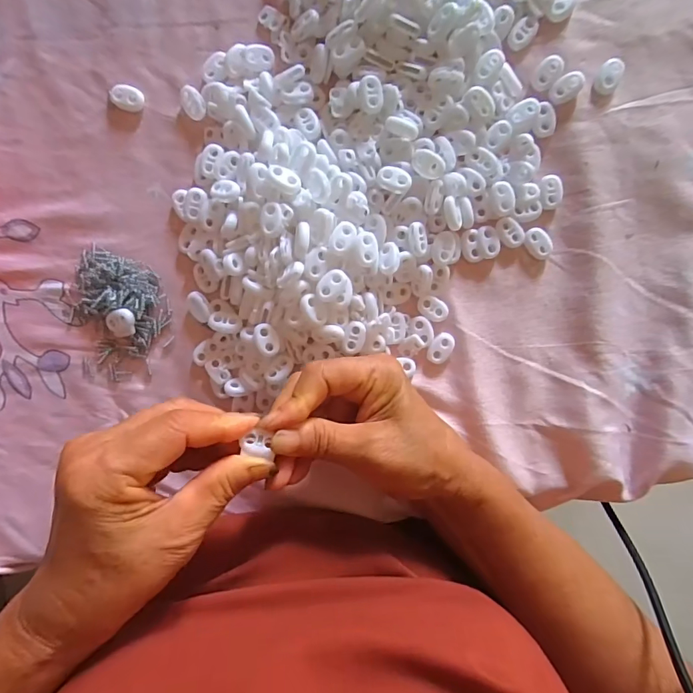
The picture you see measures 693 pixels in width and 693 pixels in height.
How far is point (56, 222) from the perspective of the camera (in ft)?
1.019

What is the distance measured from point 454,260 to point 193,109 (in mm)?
204

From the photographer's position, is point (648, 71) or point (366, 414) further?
point (648, 71)

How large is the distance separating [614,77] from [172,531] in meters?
0.377

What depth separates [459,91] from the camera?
283 millimetres

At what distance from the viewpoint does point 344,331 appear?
292 mm

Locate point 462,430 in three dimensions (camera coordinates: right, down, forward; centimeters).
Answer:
(8.3, 6.0, 31.2)

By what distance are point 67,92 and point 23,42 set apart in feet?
0.145

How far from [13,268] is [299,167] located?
0.218 metres

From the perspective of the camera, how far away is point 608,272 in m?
0.298

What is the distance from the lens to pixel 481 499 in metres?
0.264

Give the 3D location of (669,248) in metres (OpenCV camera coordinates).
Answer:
(0.221, -0.067, 0.300)

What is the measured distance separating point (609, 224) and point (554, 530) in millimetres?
206

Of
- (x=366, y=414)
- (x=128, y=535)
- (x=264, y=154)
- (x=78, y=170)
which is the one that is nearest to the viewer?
(x=128, y=535)

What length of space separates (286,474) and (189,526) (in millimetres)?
56

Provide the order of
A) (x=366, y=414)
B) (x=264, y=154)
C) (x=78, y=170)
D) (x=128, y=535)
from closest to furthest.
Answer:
(x=128, y=535)
(x=366, y=414)
(x=264, y=154)
(x=78, y=170)

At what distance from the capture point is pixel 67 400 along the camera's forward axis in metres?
0.318

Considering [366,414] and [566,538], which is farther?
[566,538]

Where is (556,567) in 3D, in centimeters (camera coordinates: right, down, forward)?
(13.0, 13.8, 27.2)

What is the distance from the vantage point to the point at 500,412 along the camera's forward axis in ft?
1.021

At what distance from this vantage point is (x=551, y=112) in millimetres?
291

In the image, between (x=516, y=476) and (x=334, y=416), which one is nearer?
(x=334, y=416)

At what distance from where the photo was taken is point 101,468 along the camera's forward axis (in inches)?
7.62
